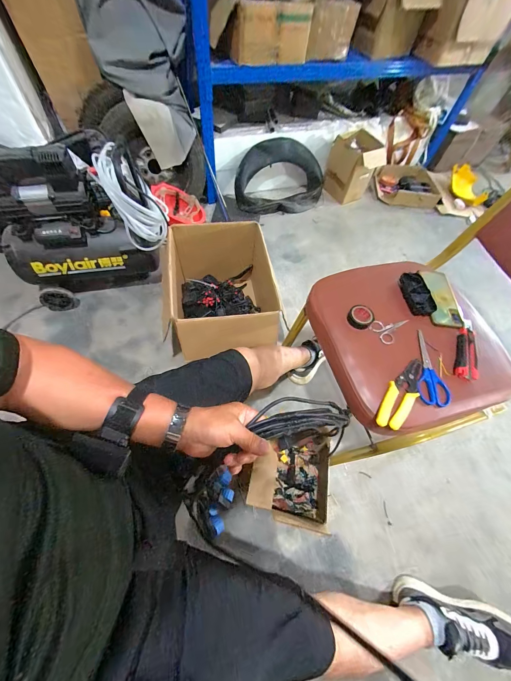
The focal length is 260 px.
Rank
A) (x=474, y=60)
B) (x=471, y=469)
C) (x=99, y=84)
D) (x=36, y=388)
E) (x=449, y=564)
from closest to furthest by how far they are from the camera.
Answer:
(x=36, y=388) < (x=449, y=564) < (x=471, y=469) < (x=99, y=84) < (x=474, y=60)

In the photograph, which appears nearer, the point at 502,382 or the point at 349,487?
the point at 502,382

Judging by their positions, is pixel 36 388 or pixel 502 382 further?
pixel 502 382

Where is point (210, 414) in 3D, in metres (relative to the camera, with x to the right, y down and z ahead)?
(-0.060, 0.098, 0.348)

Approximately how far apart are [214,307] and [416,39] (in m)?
1.66

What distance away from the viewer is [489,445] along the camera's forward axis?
2.966ft

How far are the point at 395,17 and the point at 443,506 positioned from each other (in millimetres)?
1807

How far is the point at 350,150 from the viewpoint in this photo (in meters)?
1.37

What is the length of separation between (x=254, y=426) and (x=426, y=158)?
201.1 centimetres

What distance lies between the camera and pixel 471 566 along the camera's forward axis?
735mm

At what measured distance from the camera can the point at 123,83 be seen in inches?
39.01

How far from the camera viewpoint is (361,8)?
3.292ft

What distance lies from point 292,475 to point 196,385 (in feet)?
1.52

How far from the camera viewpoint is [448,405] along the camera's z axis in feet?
1.62

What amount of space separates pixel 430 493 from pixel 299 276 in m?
0.93

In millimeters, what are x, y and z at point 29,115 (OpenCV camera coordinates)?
(-794, -791, 927)

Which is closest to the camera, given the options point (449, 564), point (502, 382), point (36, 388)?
point (36, 388)

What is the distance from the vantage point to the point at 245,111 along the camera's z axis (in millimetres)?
1201

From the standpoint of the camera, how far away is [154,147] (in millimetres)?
1278

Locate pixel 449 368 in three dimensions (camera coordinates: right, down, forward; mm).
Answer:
(390, 57, 530)

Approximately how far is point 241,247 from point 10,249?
2.450 ft

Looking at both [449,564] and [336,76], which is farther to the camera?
[336,76]

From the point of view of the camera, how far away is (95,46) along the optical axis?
945 mm
